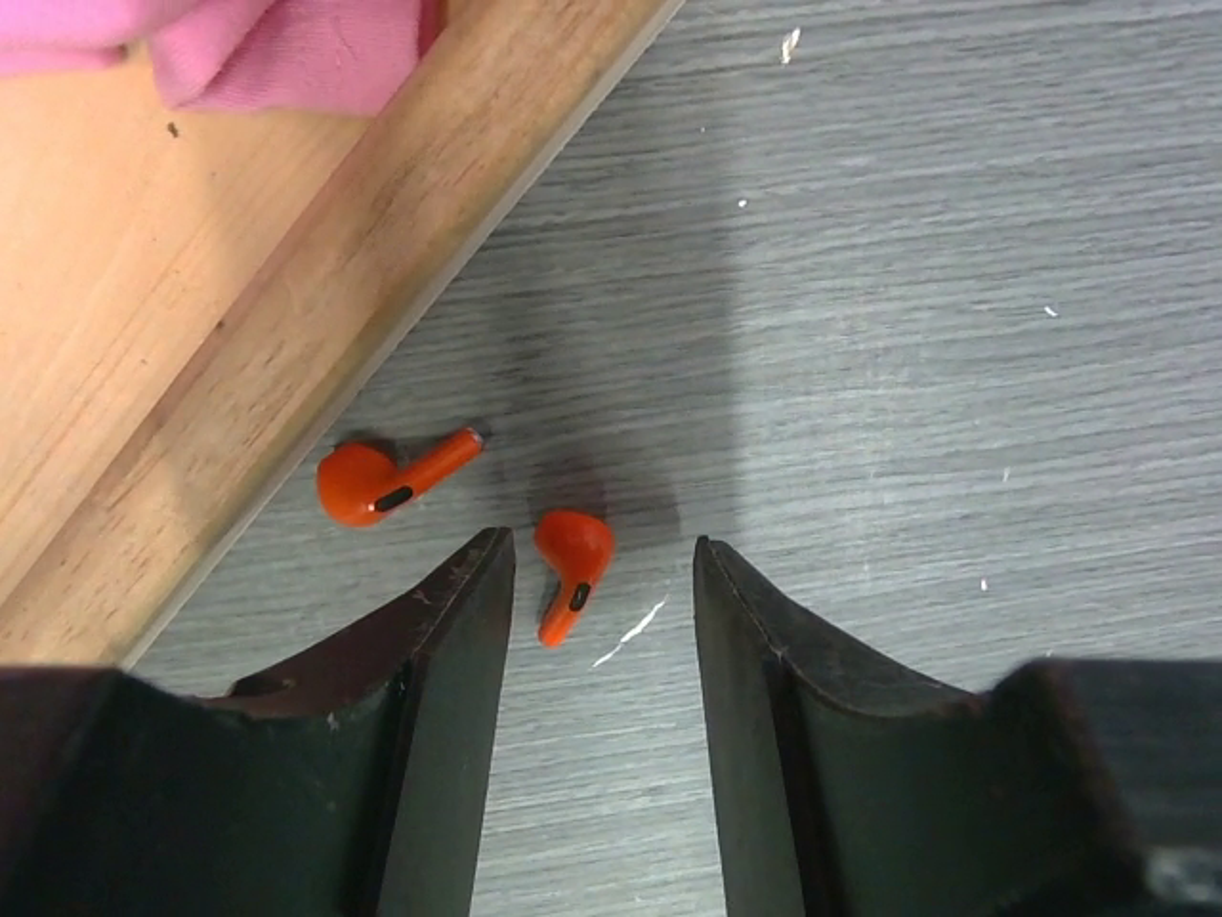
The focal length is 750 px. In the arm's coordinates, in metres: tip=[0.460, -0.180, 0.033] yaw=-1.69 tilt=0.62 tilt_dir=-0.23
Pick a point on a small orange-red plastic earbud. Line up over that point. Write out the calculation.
Small orange-red plastic earbud: pixel (575, 543)
Going straight down, the gripper lands at: (599, 540)
Gap right in the picture ~ -0.005 m
Gap up in the picture ~ 0.000 m
Picture right, in the arm's axes = (cos(yaw), sin(yaw)) = (cos(-1.69), sin(-1.69)) = (-0.119, -0.993)
Picture up, in the arm's axes = (-sin(yaw), cos(yaw)) = (0.993, -0.119)
Move = gap right * picture right + gap up * picture up = -0.005 * (-0.119, -0.993) + 0.000 * (0.993, -0.119) = (0.001, 0.005) m
New position = tip + move = (0.460, -0.180) + (0.001, 0.005) = (0.461, -0.175) m
Length of the move = sqrt(0.001**2 + 0.005**2) = 0.005 m
Lined up before the move (within 0.02 m)? 0.005 < 0.02, so yes
